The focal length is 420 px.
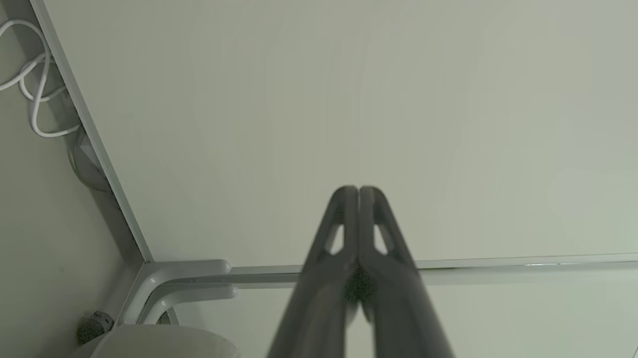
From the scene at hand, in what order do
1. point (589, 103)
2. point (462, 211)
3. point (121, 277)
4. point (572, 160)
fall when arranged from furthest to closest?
1. point (121, 277)
2. point (462, 211)
3. point (572, 160)
4. point (589, 103)

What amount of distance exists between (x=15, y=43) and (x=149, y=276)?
507 mm

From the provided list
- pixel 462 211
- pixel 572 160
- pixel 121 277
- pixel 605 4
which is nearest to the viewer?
pixel 605 4

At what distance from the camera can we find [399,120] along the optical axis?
2.340 feet

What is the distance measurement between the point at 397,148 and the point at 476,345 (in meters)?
0.621

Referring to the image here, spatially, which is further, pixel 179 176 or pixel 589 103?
pixel 179 176

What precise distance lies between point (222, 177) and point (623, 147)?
2.429 ft

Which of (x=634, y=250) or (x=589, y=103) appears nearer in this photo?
(x=589, y=103)

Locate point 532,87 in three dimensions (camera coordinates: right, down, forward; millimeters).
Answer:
(351, -152, 654)

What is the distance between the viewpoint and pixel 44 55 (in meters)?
0.750

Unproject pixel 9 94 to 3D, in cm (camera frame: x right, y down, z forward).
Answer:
(-47.8, -13.2, 69.4)

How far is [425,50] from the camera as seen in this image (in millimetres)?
641

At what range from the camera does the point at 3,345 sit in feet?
2.175

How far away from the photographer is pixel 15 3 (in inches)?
27.72

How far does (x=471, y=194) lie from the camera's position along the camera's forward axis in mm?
786

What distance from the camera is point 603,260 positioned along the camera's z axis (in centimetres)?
84.7

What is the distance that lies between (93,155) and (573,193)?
0.930 meters

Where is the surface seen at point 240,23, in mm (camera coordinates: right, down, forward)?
(-117, -235, 645)

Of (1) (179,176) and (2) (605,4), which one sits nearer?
(2) (605,4)

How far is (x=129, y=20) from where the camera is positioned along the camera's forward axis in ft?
2.164

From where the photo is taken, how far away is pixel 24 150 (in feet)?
2.362

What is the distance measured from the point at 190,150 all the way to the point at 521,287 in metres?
0.757

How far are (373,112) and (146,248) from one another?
0.575 m
